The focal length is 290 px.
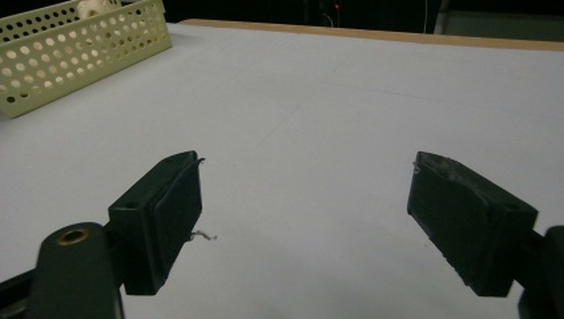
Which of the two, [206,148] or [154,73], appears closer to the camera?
[206,148]

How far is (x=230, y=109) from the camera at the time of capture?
0.342 meters

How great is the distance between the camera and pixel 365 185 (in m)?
0.227

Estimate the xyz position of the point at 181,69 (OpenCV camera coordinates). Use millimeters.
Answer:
(-159, -143, 459)

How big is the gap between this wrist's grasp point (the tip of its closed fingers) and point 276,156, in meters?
0.156

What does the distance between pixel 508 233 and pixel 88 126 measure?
0.406 metres

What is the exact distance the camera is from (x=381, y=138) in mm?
269

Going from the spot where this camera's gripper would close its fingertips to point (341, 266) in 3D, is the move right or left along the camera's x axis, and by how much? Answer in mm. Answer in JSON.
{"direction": "right", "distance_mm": 28}

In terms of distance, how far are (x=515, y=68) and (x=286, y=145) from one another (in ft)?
0.979

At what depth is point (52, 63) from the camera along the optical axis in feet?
1.243

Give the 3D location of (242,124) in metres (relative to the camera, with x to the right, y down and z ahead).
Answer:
(-0.042, -0.038, 0.315)

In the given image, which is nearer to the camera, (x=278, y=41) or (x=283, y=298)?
(x=283, y=298)

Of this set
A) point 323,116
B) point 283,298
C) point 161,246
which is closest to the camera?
point 161,246

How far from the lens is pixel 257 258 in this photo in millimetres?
188

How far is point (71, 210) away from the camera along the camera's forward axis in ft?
0.794

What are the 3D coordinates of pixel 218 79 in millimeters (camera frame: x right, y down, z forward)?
(-91, -116, 417)

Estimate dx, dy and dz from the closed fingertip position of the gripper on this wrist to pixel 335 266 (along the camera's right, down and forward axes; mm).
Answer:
(25, 60, 66)

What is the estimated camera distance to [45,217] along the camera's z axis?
0.787ft

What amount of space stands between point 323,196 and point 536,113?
0.745 ft

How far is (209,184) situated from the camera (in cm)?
24.8

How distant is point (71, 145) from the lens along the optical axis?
320 mm

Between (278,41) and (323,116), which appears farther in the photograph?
(278,41)

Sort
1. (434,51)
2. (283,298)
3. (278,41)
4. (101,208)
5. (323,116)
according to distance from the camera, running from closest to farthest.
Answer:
(283,298) < (101,208) < (323,116) < (434,51) < (278,41)

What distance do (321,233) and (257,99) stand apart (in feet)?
0.686

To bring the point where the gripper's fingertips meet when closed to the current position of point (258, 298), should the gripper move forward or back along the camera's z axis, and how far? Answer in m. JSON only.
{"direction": "forward", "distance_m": 0.056}

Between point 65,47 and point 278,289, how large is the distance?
431mm

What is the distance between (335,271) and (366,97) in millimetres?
215
